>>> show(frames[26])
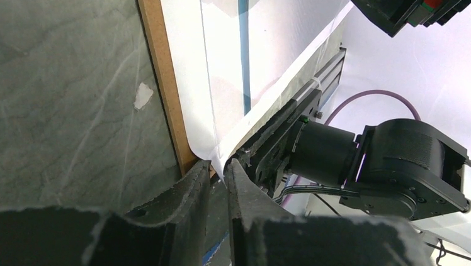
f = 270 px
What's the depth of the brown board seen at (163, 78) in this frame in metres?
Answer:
0.107
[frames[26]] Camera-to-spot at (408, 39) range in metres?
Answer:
0.451
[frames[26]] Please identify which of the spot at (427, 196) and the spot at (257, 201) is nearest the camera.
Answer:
spot at (257, 201)
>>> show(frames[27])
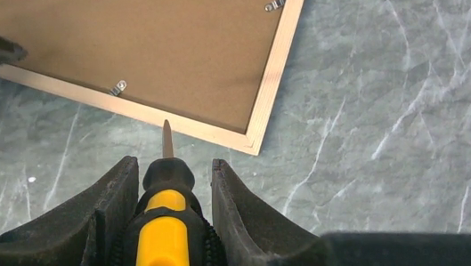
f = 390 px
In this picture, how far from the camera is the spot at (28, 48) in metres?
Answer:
0.361
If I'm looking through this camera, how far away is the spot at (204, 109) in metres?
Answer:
0.348
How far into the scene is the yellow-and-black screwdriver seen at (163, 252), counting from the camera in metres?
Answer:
0.088
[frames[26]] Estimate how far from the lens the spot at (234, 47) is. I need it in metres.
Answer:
0.151
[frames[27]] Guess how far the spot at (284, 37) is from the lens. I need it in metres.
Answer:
0.343
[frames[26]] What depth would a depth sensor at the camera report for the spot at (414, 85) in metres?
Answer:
0.476
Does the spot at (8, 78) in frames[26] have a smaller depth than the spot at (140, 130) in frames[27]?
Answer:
yes
